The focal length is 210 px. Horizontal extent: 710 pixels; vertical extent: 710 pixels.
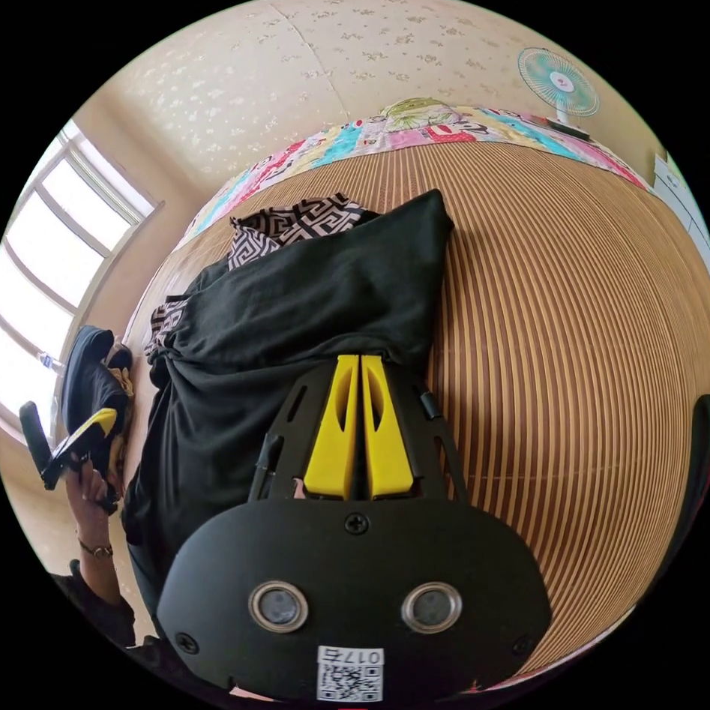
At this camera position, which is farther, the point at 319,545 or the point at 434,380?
the point at 434,380

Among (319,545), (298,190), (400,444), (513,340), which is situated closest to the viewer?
(319,545)

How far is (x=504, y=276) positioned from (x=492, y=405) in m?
0.119

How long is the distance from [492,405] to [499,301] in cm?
8.9

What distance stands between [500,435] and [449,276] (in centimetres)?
14.0

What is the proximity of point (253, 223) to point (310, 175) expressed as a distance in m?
0.312

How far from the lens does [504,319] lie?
0.461 ft

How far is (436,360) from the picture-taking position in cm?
14.9

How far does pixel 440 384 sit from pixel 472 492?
7.7 centimetres

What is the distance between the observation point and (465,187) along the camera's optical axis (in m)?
0.226

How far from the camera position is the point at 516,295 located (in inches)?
5.66

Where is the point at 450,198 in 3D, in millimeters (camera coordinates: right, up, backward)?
(129, 215, -223)

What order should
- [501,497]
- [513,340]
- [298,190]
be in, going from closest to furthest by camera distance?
[501,497]
[513,340]
[298,190]

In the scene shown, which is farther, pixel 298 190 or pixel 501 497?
pixel 298 190

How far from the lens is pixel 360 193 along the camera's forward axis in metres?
0.296

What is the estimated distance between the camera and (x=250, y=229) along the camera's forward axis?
0.884 feet

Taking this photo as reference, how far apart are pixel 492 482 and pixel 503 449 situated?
0.075 feet

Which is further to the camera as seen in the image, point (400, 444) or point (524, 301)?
point (524, 301)

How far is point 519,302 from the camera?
0.140 meters

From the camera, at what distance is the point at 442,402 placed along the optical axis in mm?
134

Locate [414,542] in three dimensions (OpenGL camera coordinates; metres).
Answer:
(0.015, -0.046, -0.037)

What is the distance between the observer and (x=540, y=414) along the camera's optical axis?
105 mm

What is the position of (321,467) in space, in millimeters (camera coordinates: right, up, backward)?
(-11, -37, -62)
